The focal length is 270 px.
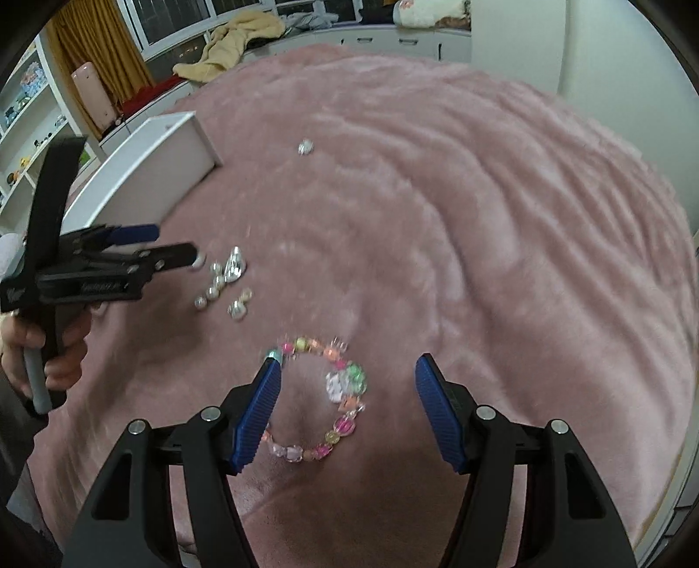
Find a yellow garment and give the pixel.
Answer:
[236, 48]

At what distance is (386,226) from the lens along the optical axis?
0.201 metres

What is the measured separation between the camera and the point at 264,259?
0.211 metres

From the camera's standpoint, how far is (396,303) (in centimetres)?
16.8

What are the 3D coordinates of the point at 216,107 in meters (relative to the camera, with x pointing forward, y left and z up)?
(0.464, 0.313, 0.428)

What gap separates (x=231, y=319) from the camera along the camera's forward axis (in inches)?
7.34

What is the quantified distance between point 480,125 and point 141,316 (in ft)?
1.439

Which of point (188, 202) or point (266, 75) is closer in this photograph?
point (188, 202)

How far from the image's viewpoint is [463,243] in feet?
0.605

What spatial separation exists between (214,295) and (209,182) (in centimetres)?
19.9

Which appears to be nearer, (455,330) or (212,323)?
(455,330)

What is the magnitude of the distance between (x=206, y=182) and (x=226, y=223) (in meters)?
0.122

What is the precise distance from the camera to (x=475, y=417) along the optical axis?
7.1 cm

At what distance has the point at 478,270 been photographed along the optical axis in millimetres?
170

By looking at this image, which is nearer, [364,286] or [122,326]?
[364,286]

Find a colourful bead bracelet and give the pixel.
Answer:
(339, 391)

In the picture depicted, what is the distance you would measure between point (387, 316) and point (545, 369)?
0.105 meters

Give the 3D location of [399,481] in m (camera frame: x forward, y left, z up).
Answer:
(0.112, -0.026, -0.100)

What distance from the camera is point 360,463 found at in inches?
4.78
